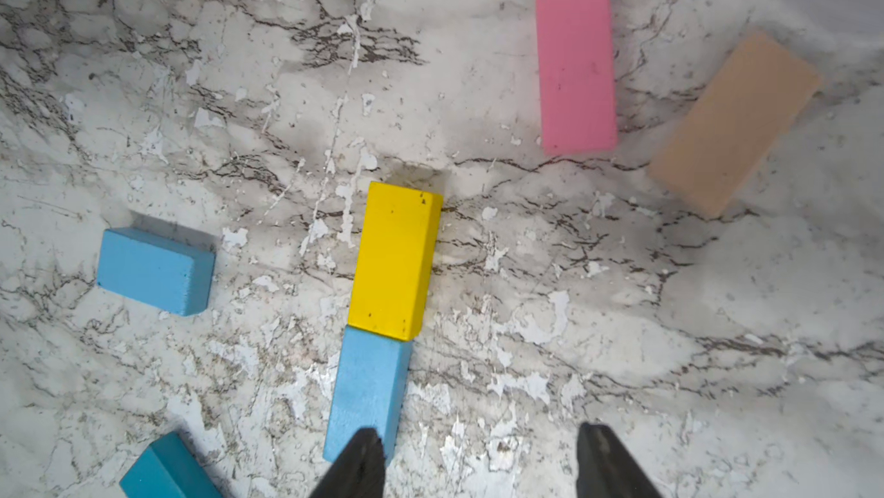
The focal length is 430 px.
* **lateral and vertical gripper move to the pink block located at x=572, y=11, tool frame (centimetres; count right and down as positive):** [3.9, -7.6]
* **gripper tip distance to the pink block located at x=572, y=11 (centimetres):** 15.0
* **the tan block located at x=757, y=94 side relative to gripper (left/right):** right
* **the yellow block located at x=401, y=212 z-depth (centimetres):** 18.6
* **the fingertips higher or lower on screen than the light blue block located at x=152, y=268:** lower
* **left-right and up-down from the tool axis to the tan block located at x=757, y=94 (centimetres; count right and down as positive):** [10.3, -5.2]
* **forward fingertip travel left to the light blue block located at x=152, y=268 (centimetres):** 11.6
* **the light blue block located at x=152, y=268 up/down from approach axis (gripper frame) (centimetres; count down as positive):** 3.3
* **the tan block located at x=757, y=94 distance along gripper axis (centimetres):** 9.7
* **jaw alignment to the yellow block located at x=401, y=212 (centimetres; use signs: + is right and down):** [-3.1, -0.4]
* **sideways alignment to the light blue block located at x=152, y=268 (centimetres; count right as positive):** -16.0
